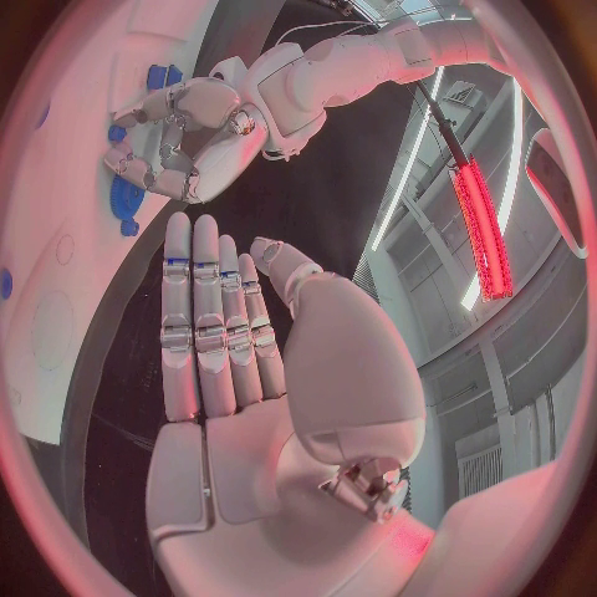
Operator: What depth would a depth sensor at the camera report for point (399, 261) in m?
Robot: About 2.64 m.
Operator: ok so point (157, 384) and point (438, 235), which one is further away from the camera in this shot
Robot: Farther: point (438, 235)
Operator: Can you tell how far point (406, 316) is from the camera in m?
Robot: Maybe 2.09 m.
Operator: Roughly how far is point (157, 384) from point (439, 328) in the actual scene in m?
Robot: About 3.06 m, straight-line.
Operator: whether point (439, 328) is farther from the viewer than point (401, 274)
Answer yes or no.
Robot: No
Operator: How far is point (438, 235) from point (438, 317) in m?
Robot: Straight line: 0.96 m.
